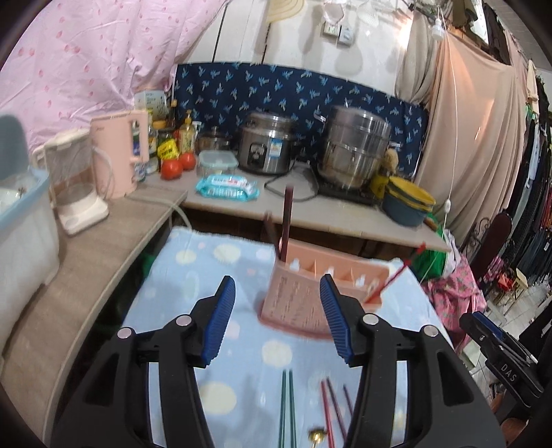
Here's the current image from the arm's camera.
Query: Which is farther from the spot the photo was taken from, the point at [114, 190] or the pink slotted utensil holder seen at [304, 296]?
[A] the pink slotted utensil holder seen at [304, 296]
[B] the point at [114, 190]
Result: [B] the point at [114, 190]
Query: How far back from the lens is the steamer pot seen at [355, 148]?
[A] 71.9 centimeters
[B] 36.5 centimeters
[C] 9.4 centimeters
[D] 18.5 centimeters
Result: [A] 71.9 centimeters
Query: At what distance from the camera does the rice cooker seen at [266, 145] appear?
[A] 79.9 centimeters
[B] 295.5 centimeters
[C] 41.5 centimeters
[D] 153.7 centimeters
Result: [A] 79.9 centimeters
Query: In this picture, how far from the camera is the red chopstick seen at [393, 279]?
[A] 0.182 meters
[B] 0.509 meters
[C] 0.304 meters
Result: [C] 0.304 meters
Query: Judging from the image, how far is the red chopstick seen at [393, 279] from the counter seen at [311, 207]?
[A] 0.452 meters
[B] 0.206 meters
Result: [A] 0.452 meters
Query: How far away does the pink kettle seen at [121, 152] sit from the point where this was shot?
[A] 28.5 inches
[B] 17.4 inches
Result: [B] 17.4 inches
